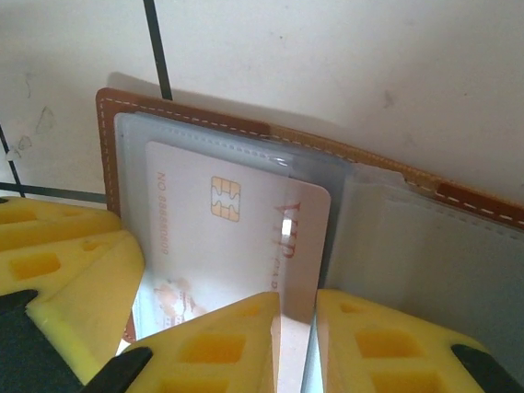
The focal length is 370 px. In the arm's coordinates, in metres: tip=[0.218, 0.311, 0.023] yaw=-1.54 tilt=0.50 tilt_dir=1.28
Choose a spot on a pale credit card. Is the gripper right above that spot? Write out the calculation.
Pale credit card: pixel (238, 231)
Spot straight below the gripper: (299, 309)
Offset right in the picture ~ -0.015 m
Offset up in the picture ~ 0.020 m
Picture right, in the arm's axes = (cos(yaw), sin(yaw)) = (cos(-1.54), sin(-1.54)) = (0.031, -1.000)
Picture up, in the arm's axes = (-sin(yaw), cos(yaw)) = (1.000, 0.031)
Move = offset right * picture right + offset up * picture up = -0.015 * (0.031, -1.000) + 0.020 * (1.000, 0.031) = (0.020, 0.016) m
Target = tip + move = (0.218, 0.311) + (0.020, 0.016) = (0.238, 0.327) m
Length of the move = sqrt(0.020**2 + 0.016**2) = 0.026 m
Lined up (within 0.02 m)? 0.026 >= 0.02, so no
